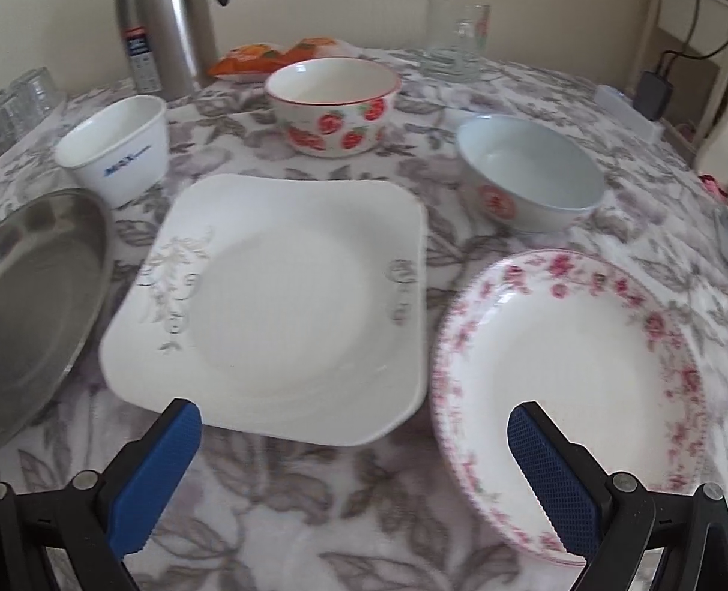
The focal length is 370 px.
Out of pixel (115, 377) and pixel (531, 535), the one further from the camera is pixel (115, 377).
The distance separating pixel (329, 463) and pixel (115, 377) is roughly 116 millimetres.
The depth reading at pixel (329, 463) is 163 millimetres.
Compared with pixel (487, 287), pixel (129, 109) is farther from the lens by 83 millimetres.
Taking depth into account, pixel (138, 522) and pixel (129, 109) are 373 millimetres apart.
